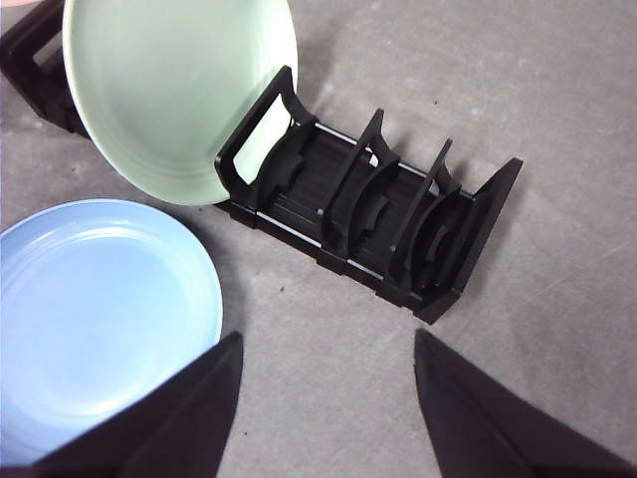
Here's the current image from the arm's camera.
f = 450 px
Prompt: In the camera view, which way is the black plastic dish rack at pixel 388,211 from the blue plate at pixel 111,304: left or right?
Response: right

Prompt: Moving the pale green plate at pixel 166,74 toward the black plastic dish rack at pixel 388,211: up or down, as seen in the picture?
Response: down

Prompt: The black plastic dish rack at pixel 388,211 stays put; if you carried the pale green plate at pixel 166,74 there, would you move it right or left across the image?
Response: right

